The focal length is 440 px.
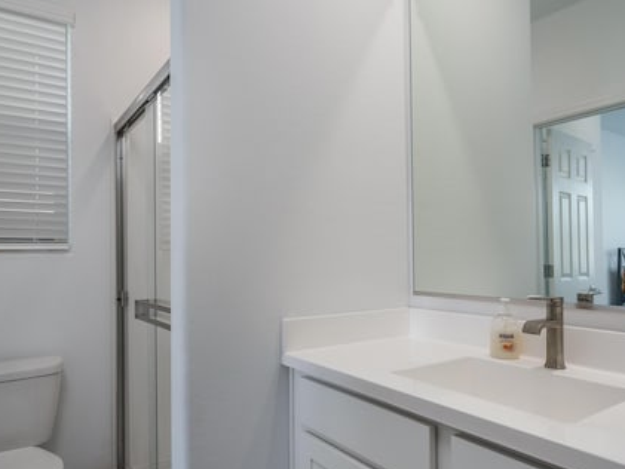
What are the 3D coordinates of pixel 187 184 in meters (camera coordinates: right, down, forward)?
(-0.31, -0.12, 1.10)

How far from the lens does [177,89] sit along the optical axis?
3.70 feet

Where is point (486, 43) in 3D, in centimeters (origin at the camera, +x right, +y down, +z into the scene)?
(54, -59, 138)

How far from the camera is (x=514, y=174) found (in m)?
1.28

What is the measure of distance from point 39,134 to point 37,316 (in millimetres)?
845

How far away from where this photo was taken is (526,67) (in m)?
1.24

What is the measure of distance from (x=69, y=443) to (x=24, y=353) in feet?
1.56

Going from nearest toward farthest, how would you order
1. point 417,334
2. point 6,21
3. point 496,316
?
point 496,316 → point 417,334 → point 6,21

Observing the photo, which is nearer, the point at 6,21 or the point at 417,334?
the point at 417,334

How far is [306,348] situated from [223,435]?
315mm

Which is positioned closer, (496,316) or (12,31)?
(496,316)

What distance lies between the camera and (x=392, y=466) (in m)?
0.88

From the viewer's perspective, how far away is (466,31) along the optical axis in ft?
4.72

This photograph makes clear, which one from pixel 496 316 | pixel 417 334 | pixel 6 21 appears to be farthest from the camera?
pixel 6 21

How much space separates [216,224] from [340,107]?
55cm

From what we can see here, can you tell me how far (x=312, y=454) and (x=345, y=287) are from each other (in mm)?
481

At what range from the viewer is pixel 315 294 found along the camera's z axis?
129cm

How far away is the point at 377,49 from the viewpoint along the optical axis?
1.46m

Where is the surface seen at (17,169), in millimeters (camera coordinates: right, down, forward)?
(-1345, -292, 1998)

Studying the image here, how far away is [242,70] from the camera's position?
46.9 inches

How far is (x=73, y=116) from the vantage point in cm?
211

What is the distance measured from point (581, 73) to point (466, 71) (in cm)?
37

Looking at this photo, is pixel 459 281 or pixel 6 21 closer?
pixel 459 281
